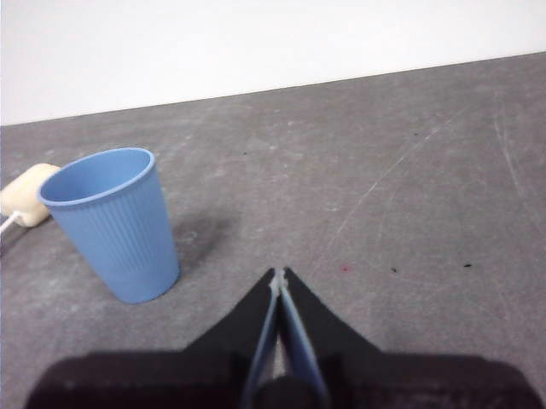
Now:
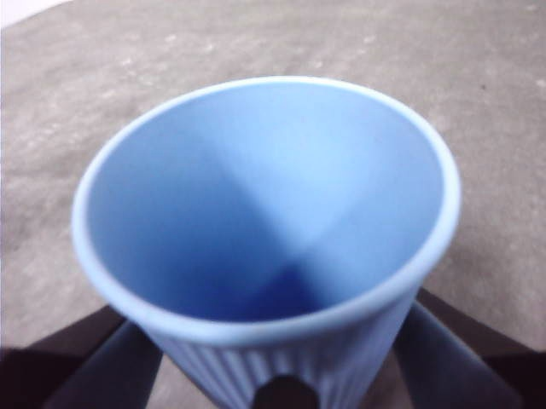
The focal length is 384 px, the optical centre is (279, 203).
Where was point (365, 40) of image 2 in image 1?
[186, 137]
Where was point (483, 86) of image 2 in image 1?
[245, 153]
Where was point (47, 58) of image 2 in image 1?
out of view
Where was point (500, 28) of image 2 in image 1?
[259, 123]
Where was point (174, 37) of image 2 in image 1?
[52, 152]
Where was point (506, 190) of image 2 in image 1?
[245, 194]
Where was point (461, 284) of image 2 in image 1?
[218, 232]
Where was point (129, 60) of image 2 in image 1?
[17, 171]
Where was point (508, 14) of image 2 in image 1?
[265, 115]
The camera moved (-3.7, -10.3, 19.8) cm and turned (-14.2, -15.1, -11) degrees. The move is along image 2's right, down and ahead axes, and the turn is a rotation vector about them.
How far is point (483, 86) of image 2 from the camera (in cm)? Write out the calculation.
Same point in image 1: (245, 153)
Lens distortion: small
Without the rotation = (245, 153) rotated by (14.2, 15.1, 11) degrees = (369, 53)
Shift in x = 369 − 483 = -114 px
Pixels from centre = 369 − 279 = 90 px
Depth = (focal length × move right − pixels from centre × move ahead) / shift = (384 × (-3.7) − 90 × 19.8) / (-114) = (-1420.8 − 1782) / (-114) = -3202.8 / (-114) = 28.1 cm
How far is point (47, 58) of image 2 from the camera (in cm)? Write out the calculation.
Same point in image 1: out of view, so can't triangulate
Depth ≈ 51.1 cm
